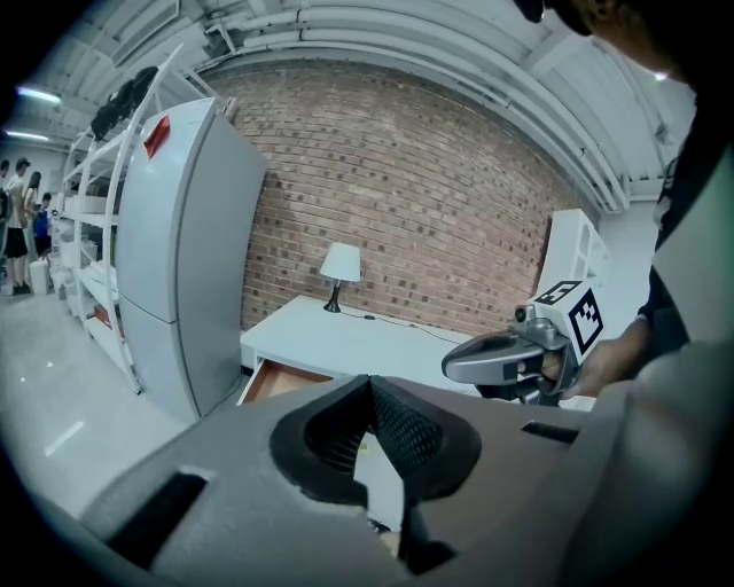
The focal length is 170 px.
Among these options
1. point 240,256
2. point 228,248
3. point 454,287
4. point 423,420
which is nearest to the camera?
point 423,420

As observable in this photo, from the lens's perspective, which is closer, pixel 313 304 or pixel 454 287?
pixel 313 304

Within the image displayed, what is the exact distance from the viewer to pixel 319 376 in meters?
0.658

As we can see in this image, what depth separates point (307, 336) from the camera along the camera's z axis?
25.01 inches

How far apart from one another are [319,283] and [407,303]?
1.887 feet

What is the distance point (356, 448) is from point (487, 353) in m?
0.154

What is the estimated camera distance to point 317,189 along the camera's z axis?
0.930m

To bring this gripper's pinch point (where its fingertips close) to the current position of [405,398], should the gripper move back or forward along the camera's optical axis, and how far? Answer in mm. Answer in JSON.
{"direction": "back", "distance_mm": 37}

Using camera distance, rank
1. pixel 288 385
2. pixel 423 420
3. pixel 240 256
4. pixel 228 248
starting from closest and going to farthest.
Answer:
pixel 423 420 → pixel 288 385 → pixel 228 248 → pixel 240 256

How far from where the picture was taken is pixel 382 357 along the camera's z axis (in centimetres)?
64.2

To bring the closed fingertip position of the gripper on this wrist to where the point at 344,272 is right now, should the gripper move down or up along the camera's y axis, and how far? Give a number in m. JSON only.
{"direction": "up", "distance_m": 0.140}

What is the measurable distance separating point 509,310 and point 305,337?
1.490 m

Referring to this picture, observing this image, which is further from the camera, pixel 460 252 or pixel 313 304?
pixel 460 252

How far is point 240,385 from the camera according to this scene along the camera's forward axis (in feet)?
3.271

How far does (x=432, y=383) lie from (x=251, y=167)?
1279mm

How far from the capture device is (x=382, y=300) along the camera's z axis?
1.093m

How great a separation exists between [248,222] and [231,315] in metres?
0.565

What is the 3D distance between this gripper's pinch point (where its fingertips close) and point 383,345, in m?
0.655

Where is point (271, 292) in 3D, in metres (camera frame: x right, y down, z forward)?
(-0.616, 0.020, 1.050)

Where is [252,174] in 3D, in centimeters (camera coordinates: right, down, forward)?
(-59.9, -61.4, 72.6)

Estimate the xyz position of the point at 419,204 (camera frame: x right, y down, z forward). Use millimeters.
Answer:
(327, -523, 974)

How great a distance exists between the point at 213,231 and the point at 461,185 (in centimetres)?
141.6

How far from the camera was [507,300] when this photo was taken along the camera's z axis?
3.747 feet

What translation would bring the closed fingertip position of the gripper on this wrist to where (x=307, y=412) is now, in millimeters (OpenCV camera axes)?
(-30, -6, -53)

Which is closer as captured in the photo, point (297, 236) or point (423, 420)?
point (423, 420)

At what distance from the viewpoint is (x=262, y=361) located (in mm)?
574

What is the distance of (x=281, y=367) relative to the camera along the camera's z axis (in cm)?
65.4
